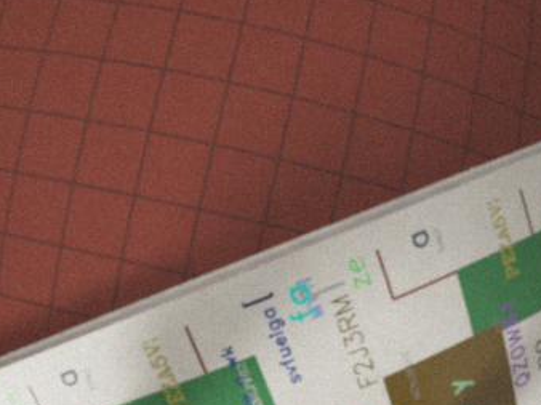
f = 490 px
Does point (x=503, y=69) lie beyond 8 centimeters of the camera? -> Yes.
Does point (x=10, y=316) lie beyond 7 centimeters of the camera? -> Yes.
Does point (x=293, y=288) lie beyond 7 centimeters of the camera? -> Yes.
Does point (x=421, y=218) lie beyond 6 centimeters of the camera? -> Yes.
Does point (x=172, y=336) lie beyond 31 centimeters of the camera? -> No.
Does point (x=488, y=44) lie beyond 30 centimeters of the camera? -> No.
